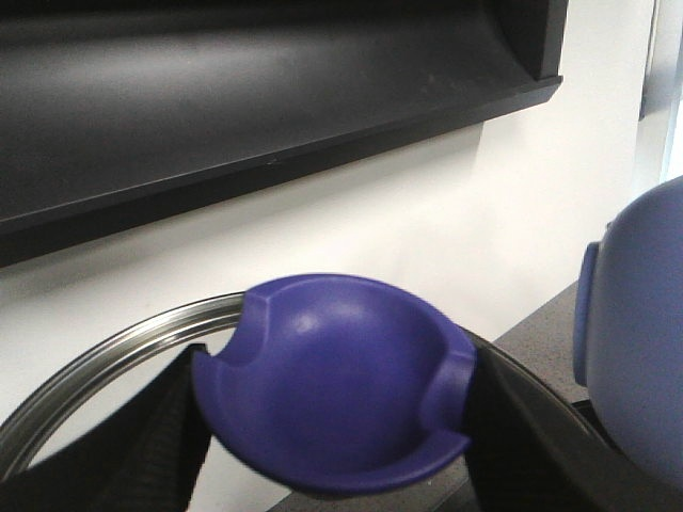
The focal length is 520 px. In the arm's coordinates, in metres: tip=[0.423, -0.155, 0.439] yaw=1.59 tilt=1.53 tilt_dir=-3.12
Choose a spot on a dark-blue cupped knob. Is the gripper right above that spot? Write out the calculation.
Dark-blue cupped knob: pixel (335, 388)
Where the gripper would land: (340, 384)
Error right in the image ~ 0.000 m
Error up in the image ~ -0.005 m
Image right, in the arm's axes = (cos(yaw), sin(yaw)) = (cos(1.59), sin(1.59)) = (-0.019, 1.000)
Image up, in the arm's axes = (-sin(yaw), cos(yaw)) = (-1.000, -0.019)
Move = error right * image right + error up * image up = 0.000 * (-0.019, 1.000) + (-0.005) * (-1.000, -0.019) = (0.005, 0.000) m
New position = tip + move = (0.423, -0.155) + (0.005, 0.000) = (0.428, -0.155) m
Distance to move = sqrt(0.005**2 + 0.000**2) = 0.005 m
Lined up (within 0.02 m)? 0.005 < 0.02, so yes
